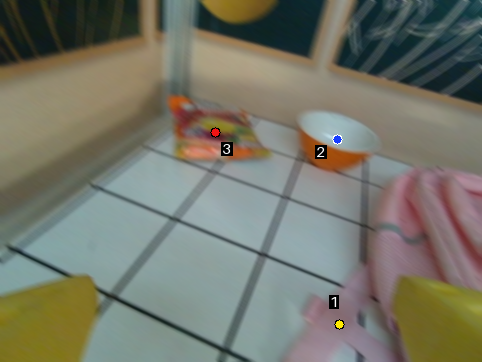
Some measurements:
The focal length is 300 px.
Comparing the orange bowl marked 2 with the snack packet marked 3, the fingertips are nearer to the snack packet.
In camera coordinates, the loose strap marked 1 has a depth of 24.9 centimeters.
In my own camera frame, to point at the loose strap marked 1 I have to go down.
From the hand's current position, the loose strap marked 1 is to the right.
